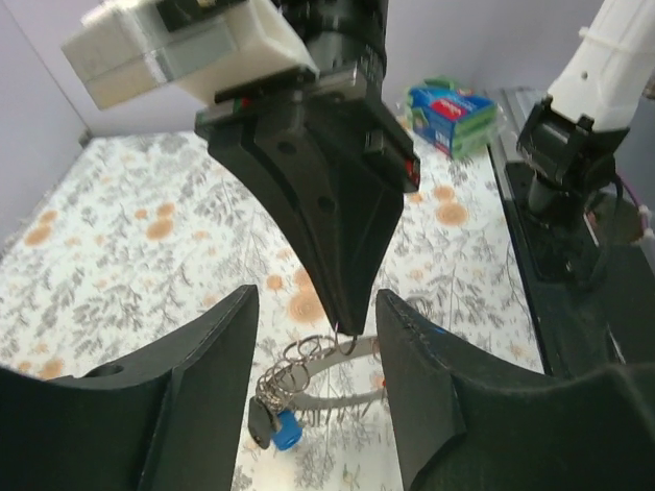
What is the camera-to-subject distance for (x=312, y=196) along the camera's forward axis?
18.0cm

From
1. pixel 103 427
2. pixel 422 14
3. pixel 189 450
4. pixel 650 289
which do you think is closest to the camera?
pixel 103 427

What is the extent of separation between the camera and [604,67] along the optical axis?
1.150 feet

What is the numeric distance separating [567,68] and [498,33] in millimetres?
294

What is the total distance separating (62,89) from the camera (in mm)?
743

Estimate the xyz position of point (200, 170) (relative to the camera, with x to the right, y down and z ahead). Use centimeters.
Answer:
(-20.7, -12.2, 66.3)

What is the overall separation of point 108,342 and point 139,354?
449 millimetres

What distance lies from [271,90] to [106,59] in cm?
6.1

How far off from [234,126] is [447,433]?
0.471 ft

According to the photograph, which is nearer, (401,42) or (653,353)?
(653,353)

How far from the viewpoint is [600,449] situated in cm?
3.6

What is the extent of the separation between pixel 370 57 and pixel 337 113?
0.047m

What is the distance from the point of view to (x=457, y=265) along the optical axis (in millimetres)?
474

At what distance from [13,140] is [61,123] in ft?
0.379

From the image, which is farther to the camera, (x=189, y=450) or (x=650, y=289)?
(x=650, y=289)

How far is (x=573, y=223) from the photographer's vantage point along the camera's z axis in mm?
474

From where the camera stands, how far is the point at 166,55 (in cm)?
11.7

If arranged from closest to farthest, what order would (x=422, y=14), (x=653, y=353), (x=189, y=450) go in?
1. (x=189, y=450)
2. (x=653, y=353)
3. (x=422, y=14)

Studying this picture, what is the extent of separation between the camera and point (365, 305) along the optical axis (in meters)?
0.220

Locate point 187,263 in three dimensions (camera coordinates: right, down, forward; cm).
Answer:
(-18.4, 2.3, 53.3)

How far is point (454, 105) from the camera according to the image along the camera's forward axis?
570 mm

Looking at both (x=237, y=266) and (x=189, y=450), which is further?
(x=237, y=266)

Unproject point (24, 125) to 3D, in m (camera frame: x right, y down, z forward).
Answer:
(-0.505, -0.200, 0.665)
